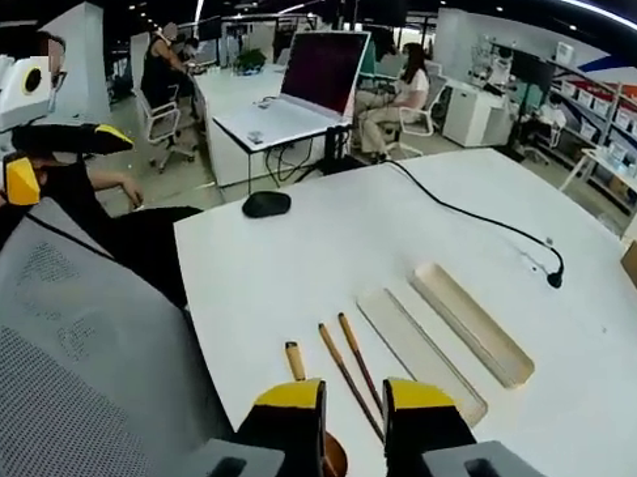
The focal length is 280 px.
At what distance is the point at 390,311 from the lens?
374 millimetres

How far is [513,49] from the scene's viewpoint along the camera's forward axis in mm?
3546

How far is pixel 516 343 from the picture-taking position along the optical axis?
292mm

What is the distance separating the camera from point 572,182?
9.091 feet

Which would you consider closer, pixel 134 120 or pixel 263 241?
pixel 263 241

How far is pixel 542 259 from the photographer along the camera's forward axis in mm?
455

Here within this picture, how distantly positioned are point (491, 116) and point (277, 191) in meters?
4.014

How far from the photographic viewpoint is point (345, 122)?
0.651 meters

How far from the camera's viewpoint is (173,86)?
127.55 inches

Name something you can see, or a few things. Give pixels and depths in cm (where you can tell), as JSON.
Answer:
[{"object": "wooden spoon", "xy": [331, 454], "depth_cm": 22.3}, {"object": "grey mesh chair", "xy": [72, 383]}, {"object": "chopsticks", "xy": [344, 371], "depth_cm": 30.5}, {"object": "white table", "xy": [308, 265], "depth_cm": 44.6}]

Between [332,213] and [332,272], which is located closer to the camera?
[332,272]

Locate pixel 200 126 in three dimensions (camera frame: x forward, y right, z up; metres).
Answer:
(3.018, -1.478, 1.400)

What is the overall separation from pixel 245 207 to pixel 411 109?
7.053 feet

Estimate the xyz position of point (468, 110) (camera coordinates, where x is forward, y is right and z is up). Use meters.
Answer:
(2.959, 1.906, 1.731)

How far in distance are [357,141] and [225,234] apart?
6.829 feet

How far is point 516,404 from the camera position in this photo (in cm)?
24.4

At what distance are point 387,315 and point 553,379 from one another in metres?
0.289

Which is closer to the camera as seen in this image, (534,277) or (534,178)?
(534,277)
